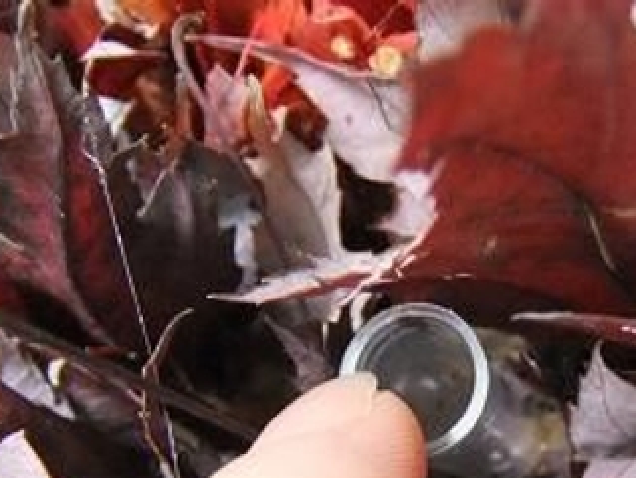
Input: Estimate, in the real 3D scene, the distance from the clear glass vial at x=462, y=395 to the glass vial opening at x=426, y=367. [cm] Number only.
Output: 0.4
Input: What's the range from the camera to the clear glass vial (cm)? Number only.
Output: 21.5
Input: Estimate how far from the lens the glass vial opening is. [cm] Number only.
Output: 21.5
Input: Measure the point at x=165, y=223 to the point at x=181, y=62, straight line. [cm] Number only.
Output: 1.6
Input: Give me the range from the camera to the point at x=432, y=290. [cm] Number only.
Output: 19.8
